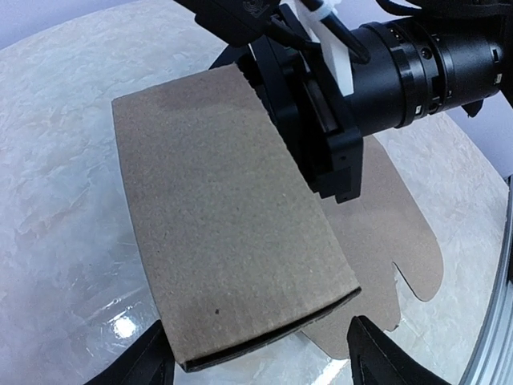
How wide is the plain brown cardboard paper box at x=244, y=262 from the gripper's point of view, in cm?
5.6 cm
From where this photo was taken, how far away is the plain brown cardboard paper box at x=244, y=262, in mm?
80 mm
